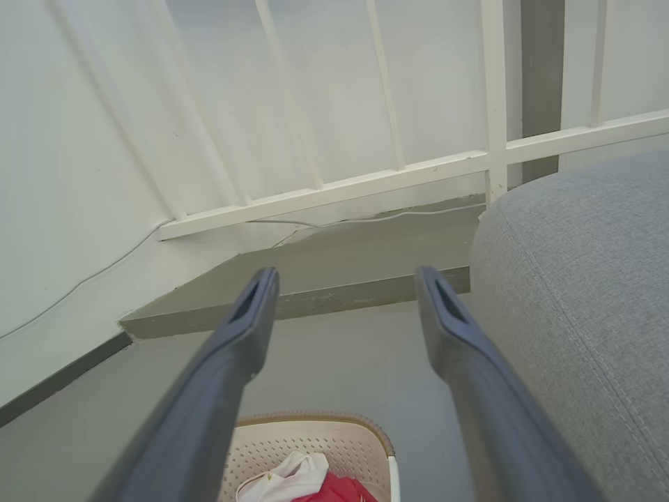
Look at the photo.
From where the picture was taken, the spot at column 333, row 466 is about 450 millimetres away.
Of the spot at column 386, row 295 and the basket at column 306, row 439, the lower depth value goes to the basket at column 306, row 439.
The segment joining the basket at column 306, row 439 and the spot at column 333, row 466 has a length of 53 millimetres.
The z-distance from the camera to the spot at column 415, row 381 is 586 millimetres.
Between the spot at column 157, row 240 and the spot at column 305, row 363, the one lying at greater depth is the spot at column 157, row 240.
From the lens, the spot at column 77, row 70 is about 706 millimetres away.
